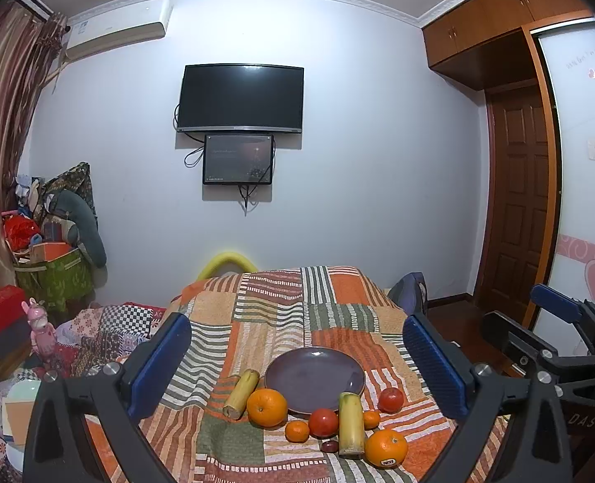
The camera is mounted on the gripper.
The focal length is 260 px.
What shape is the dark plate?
The dark plate is round.
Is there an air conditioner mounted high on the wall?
Yes, at the upper left.
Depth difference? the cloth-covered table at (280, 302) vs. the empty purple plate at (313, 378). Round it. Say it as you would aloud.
Twenty-nine centimetres
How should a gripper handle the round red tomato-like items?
Grip them gently so they don't get squashed or bruised.
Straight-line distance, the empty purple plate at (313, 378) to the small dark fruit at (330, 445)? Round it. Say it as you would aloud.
Seventeen centimetres
